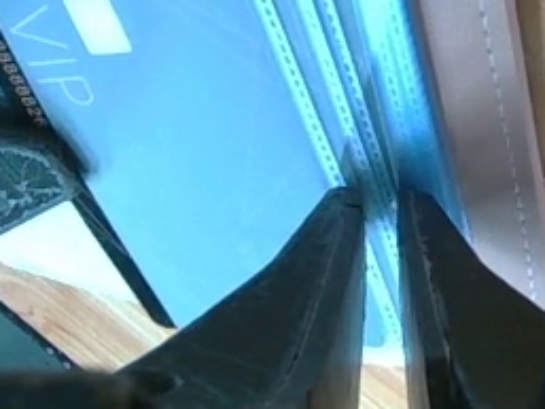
> Can you measure the dark card marked VIP near column 164, row 102 to the pale cover near column 484, row 51?
[1] 120 mm
[2] 543 mm
[3] 255 mm
[4] 56 mm
4
> What is the depth separation between the pale cover near column 484, row 51 and pixel column 79, row 45, the farther of the two?
[1] 60 mm
[2] 30 mm
2
> Distance from pixel column 359, row 41 to pixel column 79, row 45?
[1] 49 mm
[2] 100 mm
[3] 24 mm
[4] 11 mm
1
> What's the camera depth reading for the dark card marked VIP near column 164, row 102?
[1] 152 mm
[2] 310 mm
1
> Find the depth of pixel column 208, row 100.
[1] 148 mm
[2] 297 mm
1
> Tell me the distance between the camera and pixel column 274, row 30.
[1] 402 mm
[2] 132 mm
[3] 230 mm
[4] 76 mm
2
